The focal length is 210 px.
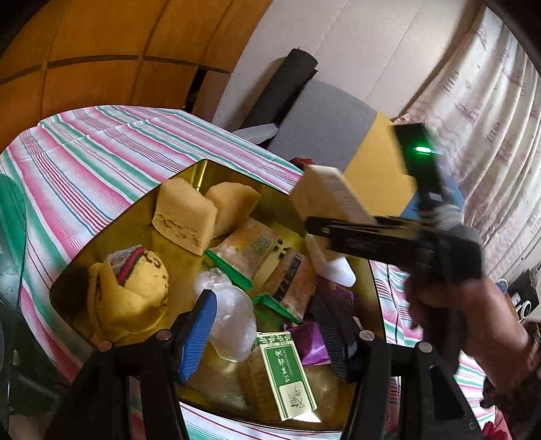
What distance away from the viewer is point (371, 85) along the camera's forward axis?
0.95 m

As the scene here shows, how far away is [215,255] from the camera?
0.21 metres

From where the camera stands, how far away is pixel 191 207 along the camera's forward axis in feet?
0.64

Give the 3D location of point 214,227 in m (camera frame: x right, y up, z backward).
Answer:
(-0.059, -0.007, -0.218)

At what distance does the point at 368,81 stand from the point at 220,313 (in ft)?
4.38

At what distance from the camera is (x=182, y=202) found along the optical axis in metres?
0.19

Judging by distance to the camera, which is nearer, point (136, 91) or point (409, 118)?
point (136, 91)

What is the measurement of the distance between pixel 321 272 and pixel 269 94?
105.2cm

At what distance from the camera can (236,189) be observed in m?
0.23

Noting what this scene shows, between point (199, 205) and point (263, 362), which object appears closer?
point (263, 362)

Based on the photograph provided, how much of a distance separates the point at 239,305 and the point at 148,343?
0.295ft

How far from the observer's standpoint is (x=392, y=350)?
62mm

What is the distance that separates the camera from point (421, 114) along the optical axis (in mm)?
884

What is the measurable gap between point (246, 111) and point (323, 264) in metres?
1.27

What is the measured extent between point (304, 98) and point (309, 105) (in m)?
0.04

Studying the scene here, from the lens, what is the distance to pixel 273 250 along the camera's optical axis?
10.92 inches

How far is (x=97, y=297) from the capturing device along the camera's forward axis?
0.325 feet

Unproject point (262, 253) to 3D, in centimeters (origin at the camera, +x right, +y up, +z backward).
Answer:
(-0.9, -3.8, -23.8)

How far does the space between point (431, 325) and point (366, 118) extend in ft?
3.31

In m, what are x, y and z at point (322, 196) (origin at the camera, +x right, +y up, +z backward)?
(0.051, 0.024, -0.203)

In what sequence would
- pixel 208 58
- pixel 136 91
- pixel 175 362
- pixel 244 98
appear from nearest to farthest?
pixel 175 362 → pixel 136 91 → pixel 208 58 → pixel 244 98

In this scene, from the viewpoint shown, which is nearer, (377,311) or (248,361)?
(248,361)

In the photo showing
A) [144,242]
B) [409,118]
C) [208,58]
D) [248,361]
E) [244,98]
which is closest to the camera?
[248,361]
